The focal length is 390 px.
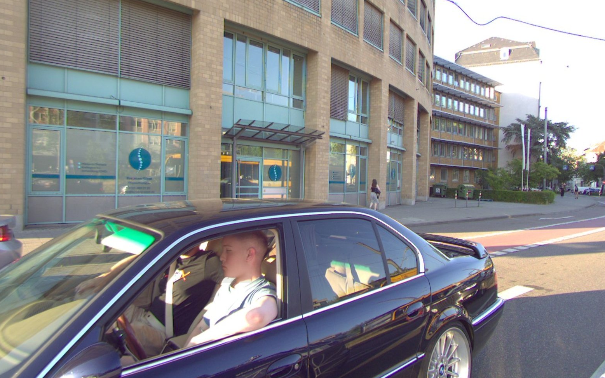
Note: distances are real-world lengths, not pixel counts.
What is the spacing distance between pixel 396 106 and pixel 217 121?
14.0m

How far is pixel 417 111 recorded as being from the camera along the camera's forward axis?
25632 millimetres

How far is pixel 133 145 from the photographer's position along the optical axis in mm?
12306

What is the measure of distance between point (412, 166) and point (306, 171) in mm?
10982

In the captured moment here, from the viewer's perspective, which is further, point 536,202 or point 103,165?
point 536,202

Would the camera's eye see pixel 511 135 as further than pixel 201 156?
Yes

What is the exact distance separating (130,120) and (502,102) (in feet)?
185

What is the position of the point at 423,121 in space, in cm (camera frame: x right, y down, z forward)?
(953, -508, 3027)

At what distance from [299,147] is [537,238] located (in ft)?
30.6

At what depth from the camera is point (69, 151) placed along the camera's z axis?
37.1 feet

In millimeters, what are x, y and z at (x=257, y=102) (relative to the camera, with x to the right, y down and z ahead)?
(-1771, -3282, 15216)

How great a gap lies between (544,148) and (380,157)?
41.4m

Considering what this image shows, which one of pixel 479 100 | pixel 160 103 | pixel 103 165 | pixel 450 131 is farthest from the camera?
pixel 479 100

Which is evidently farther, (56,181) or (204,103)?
(204,103)

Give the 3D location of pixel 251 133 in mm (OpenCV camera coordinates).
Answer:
(-1955, -2025, 14672)

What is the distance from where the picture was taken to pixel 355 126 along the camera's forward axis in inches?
786

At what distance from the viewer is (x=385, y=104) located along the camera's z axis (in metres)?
20.9

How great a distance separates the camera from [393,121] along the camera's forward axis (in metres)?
23.7

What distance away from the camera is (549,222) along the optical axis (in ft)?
56.7

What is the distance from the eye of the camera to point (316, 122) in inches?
652

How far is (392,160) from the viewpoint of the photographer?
26.0 meters

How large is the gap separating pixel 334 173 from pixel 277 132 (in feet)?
13.5

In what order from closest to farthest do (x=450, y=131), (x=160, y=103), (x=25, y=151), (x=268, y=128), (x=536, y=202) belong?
1. (x=25, y=151)
2. (x=160, y=103)
3. (x=268, y=128)
4. (x=536, y=202)
5. (x=450, y=131)
